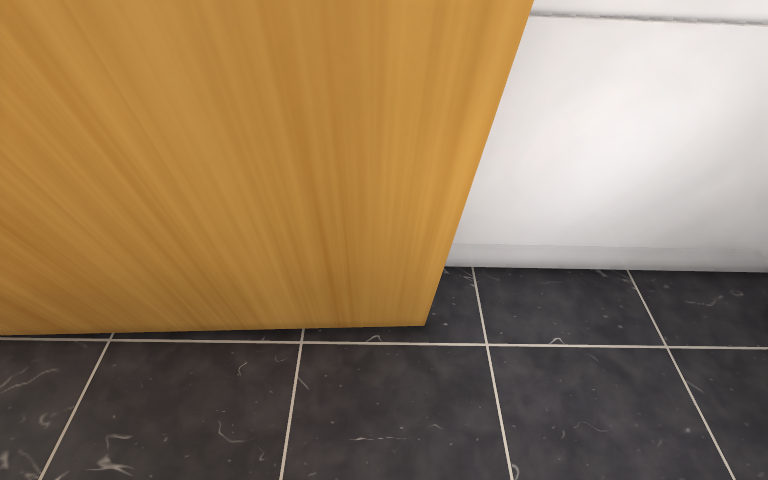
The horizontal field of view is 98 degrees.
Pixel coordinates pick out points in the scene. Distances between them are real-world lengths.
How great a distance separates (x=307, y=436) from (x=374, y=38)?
47.9 cm

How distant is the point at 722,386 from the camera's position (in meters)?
0.518

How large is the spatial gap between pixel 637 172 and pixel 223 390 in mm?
648

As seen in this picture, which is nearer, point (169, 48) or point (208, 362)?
point (169, 48)

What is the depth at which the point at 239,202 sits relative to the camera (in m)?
0.304

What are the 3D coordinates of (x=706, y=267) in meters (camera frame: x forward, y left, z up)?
(0.634, -0.612, -0.052)

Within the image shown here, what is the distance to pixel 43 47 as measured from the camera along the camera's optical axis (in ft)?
0.639

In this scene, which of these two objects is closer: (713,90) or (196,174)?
(196,174)

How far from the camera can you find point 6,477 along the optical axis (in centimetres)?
42.0

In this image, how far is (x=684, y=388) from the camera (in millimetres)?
515

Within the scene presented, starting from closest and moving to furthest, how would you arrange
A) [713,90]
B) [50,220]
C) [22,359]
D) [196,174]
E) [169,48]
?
[169,48]
[196,174]
[50,220]
[713,90]
[22,359]

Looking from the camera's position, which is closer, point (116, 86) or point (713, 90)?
point (116, 86)

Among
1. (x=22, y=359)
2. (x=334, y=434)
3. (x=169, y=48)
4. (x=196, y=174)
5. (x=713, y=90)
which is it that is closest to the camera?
(x=169, y=48)

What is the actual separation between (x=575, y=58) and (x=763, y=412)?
60.2 centimetres

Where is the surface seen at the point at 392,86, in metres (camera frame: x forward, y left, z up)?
(0.222, -0.006, 0.102)

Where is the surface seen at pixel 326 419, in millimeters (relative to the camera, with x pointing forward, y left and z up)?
(472, 81, -253)

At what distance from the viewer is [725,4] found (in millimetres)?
290

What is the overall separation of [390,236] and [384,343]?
254 mm

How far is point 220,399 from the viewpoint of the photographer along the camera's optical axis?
0.482 metres

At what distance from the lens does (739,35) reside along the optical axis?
306mm

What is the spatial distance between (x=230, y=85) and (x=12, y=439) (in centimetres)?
58.4

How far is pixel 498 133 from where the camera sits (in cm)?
38.9

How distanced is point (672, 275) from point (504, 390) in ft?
1.394
